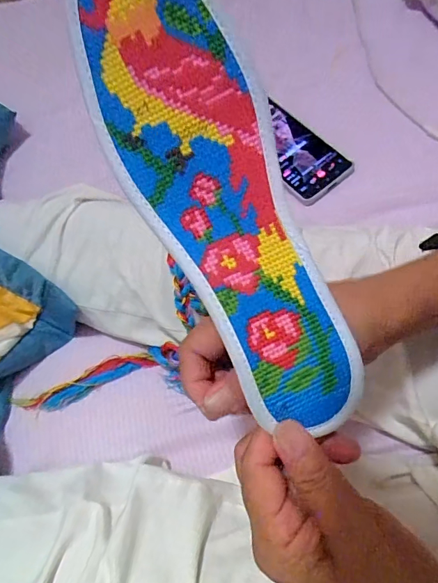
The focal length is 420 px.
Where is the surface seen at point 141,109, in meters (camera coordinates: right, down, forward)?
(-0.035, -0.083, 0.200)

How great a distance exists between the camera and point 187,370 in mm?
230

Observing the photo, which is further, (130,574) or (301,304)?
(130,574)

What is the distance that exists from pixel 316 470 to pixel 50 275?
0.30 metres

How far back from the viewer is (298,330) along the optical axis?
20.1cm

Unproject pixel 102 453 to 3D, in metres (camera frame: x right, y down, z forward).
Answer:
(-0.102, 0.143, 0.380)

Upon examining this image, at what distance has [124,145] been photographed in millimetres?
203

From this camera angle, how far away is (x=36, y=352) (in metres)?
0.42

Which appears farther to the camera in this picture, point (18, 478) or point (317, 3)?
point (317, 3)

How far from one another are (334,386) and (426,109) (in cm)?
47.4

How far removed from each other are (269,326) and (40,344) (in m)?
0.29

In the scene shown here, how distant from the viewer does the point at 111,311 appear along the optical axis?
1.324 ft

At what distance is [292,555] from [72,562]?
177 mm

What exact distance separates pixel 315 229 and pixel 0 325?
0.30m

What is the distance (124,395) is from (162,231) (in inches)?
9.60

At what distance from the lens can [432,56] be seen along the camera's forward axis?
53.8 centimetres

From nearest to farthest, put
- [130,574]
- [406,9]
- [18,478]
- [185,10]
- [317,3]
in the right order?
[185,10] → [130,574] → [18,478] → [406,9] → [317,3]

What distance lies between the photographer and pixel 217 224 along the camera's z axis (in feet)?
0.66

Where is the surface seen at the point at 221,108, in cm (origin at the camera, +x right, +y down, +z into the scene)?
(0.2, -8.3, 19.6)

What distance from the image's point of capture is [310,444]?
0.640 ft

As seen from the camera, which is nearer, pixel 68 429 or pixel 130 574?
pixel 130 574

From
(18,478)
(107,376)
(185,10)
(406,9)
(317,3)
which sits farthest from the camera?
(317,3)

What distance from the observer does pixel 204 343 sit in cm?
22.8
